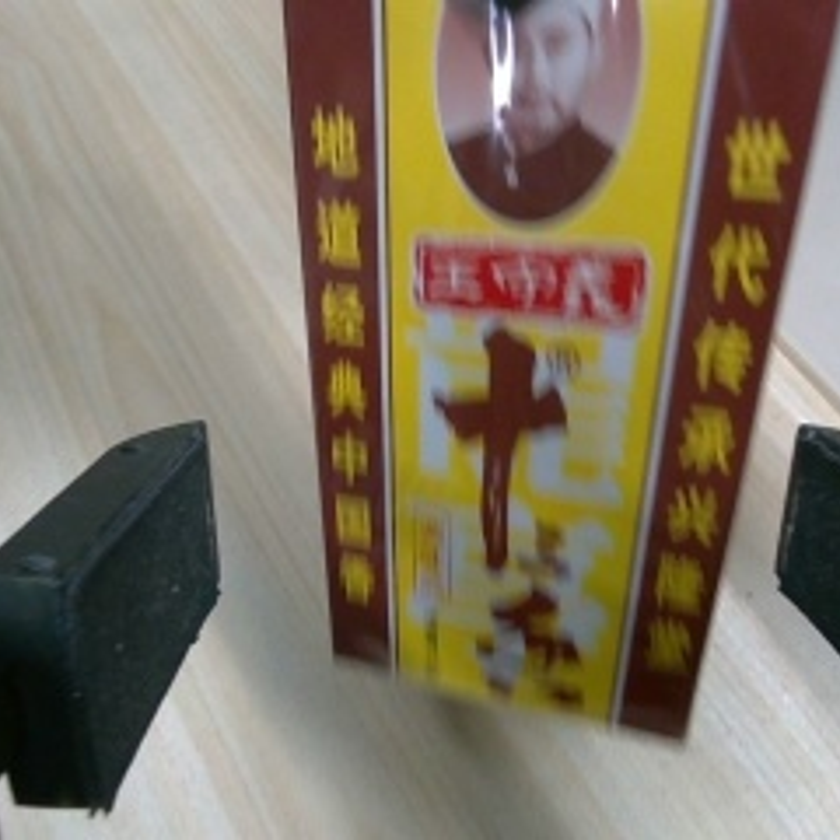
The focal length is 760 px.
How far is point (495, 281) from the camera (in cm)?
9.5
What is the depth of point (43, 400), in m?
0.189
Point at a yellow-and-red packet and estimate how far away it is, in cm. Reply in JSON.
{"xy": [554, 145], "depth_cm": 8.7}
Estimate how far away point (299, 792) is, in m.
0.153
